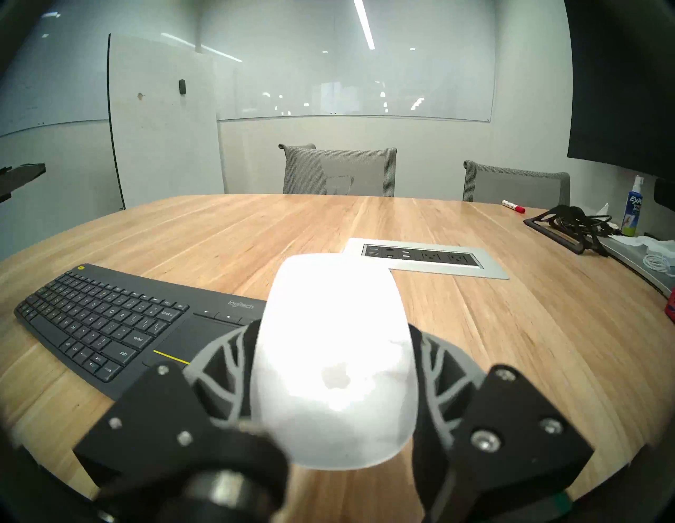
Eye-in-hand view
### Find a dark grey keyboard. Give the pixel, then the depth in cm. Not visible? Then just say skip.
[109, 322], 21.5 cm

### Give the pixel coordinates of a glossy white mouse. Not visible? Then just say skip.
[336, 346]

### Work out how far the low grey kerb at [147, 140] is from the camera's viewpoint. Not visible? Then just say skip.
skip

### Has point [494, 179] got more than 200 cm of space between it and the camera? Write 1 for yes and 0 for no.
0

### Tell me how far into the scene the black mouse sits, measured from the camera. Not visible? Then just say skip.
skip

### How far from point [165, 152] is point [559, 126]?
About 283.7 cm.

